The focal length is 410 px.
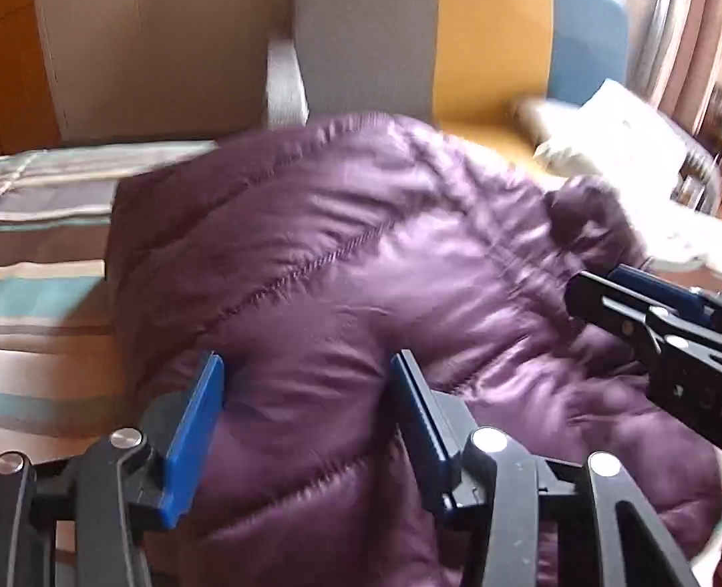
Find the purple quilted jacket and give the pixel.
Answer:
(338, 268)

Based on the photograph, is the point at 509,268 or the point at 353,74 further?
the point at 353,74

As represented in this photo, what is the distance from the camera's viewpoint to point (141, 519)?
0.063m

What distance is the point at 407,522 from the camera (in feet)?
0.388

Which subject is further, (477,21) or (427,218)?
(477,21)

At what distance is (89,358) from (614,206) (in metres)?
0.351

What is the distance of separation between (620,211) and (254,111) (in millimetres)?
1290

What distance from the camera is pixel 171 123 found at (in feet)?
4.053

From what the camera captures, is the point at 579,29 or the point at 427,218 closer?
the point at 427,218

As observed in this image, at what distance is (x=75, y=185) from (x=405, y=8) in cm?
88.1

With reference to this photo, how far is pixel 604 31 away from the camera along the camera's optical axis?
943 millimetres

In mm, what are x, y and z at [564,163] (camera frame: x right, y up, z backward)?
(424, 250, -735)

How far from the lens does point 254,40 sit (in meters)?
1.085

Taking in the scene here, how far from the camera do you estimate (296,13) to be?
31.79 inches

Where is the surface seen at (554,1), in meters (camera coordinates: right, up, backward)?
(0.604, 0.814, -0.870)

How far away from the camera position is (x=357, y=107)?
3.160 ft

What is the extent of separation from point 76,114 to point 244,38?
69.8 cm

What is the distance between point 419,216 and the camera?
211 mm
